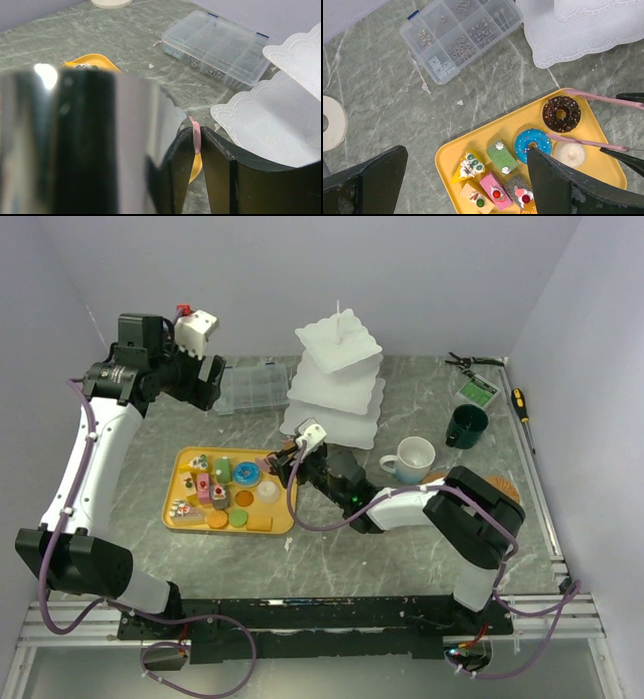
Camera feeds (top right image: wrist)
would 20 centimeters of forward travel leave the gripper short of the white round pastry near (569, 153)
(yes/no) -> No
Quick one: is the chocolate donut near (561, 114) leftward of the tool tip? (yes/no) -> No
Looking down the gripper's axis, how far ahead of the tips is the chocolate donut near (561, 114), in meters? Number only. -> 0.184
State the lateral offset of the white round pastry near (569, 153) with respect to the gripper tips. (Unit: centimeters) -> right 17.1
